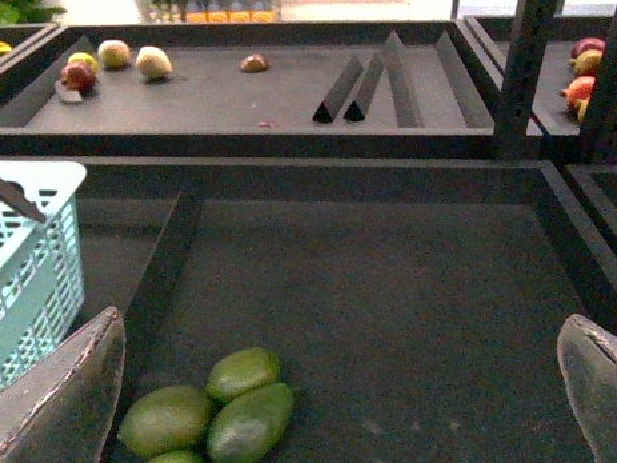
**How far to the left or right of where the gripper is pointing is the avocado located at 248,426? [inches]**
left: 2.2 in

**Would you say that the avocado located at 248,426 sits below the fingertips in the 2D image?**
yes

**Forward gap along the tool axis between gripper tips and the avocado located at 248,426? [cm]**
about 25.5 cm

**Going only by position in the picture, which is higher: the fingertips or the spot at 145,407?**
the fingertips

